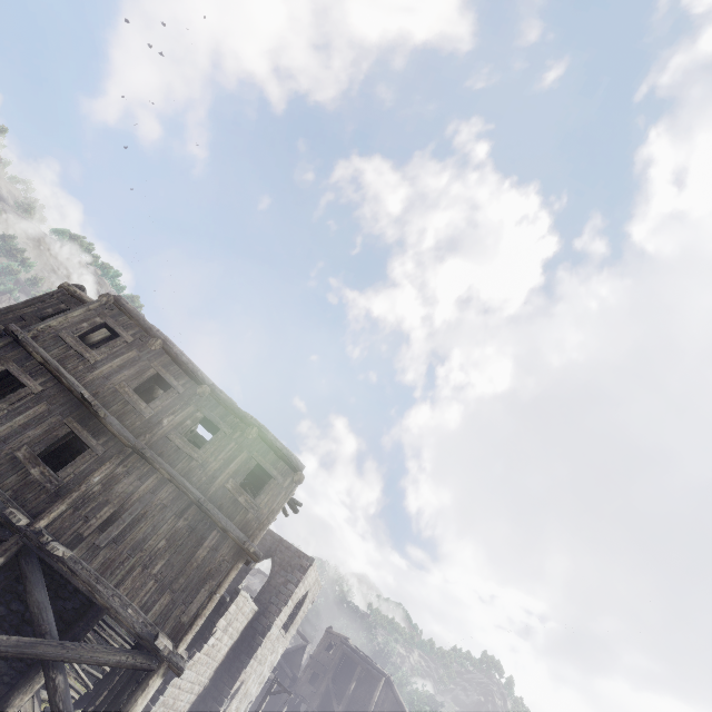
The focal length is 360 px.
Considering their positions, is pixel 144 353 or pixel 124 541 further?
pixel 144 353

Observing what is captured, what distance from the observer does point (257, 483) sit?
1505 cm

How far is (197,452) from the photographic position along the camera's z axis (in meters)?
11.1

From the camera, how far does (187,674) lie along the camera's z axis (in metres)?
18.9

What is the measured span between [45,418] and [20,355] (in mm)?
2029

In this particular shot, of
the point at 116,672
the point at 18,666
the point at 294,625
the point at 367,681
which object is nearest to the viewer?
the point at 18,666

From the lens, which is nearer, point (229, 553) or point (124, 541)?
point (124, 541)

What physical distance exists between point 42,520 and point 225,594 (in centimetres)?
1562

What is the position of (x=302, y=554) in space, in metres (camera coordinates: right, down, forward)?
(-4.08, 15.01, 26.91)

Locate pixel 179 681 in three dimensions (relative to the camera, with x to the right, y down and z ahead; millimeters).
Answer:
(-9140, 16867, 18453)

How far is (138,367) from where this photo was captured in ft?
37.8

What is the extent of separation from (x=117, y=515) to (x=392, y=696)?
38.5m

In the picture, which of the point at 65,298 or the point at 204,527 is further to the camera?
the point at 65,298

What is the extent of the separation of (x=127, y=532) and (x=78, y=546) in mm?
1028

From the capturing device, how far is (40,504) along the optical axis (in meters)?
8.90

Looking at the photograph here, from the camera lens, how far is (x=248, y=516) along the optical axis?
1105 centimetres

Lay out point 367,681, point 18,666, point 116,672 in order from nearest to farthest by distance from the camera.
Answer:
point 18,666, point 116,672, point 367,681

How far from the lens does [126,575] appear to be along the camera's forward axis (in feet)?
29.8

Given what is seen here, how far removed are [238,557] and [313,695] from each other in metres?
34.1

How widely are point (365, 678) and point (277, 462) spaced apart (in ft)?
119

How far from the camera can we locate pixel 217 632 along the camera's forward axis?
1992cm

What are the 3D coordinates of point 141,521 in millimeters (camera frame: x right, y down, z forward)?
(-5837, 4503, 9703)

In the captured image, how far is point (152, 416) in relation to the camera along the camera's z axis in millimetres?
11055
